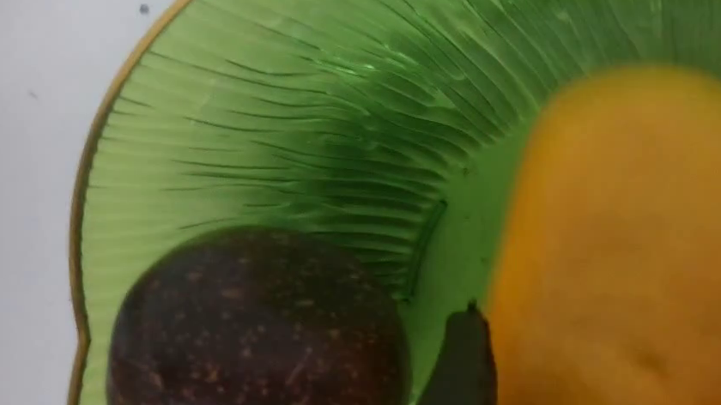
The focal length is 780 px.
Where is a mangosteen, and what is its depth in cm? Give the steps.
Location: (257, 358)
Edges: (109, 351), (406, 351)
Span in pixels = 406 - 109 = 297 px
Actual span ~ 6.2 cm
Depth = focal length * actual span / span in pixels = 780 * 6.2 / 297 = 16.3 cm
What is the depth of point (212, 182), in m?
0.192
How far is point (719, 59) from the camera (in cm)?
18.7
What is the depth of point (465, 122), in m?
0.206
